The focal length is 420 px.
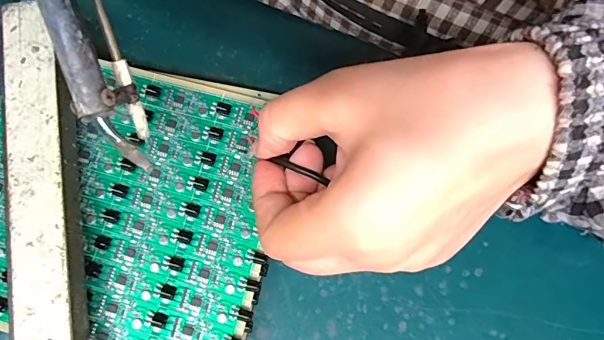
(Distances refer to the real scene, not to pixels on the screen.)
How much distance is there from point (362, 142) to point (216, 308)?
10.3 cm

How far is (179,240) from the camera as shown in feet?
0.64

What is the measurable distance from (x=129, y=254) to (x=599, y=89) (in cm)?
19.3

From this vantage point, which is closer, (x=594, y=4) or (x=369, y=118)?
(x=369, y=118)

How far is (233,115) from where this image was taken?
211mm

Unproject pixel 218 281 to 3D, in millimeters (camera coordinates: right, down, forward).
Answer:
(-40, 53, 191)

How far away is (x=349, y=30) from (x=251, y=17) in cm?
9.3

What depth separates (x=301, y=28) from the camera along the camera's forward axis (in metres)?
0.25

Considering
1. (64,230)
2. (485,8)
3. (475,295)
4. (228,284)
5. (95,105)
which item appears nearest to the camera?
(95,105)

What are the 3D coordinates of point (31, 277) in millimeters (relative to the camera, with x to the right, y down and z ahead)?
(-116, 46, 163)

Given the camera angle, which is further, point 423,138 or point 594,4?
point 594,4

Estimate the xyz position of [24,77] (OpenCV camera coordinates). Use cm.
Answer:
(-13.0, -4.4, 18.3)

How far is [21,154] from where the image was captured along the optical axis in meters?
0.17

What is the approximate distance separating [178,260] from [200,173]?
0.143ft

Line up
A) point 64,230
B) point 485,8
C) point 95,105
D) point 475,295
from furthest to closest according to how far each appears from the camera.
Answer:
point 485,8, point 475,295, point 64,230, point 95,105

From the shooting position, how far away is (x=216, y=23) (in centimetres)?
24.9

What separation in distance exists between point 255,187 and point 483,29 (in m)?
0.21

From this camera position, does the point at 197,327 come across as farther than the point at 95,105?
Yes

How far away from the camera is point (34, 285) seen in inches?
6.38

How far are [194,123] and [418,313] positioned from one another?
0.15 metres

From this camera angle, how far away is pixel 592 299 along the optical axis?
0.751 ft

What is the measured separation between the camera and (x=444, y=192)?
0.483ft

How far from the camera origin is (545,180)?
6.26 inches
